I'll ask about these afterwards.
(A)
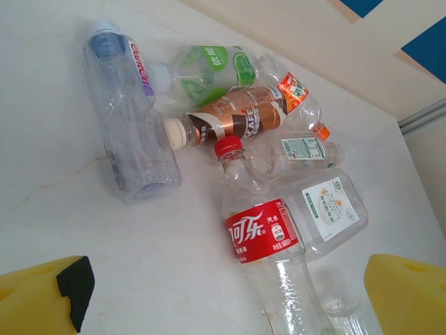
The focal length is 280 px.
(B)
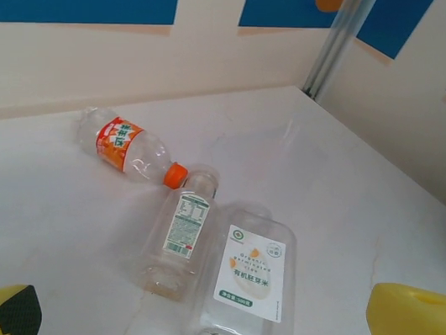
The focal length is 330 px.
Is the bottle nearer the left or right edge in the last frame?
left

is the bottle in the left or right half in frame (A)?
left

